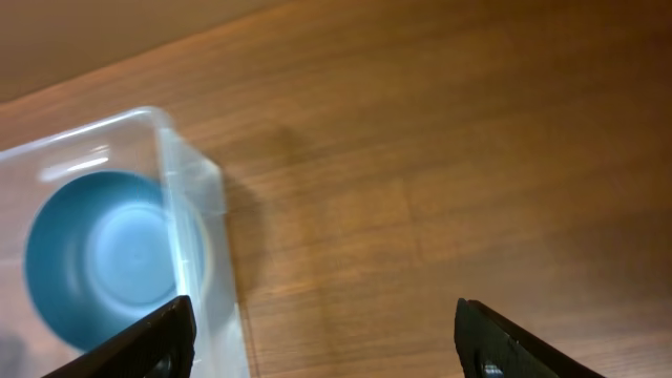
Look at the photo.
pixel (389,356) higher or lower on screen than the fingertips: lower
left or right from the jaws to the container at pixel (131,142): left
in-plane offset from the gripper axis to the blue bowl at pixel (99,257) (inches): left by 11.3, down by 7.0
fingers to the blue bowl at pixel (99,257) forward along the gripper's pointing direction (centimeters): 26.5
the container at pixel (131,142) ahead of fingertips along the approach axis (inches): 10.5
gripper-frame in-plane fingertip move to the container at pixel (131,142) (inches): left by 8.3, down by 1.3
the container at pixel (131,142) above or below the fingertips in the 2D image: above
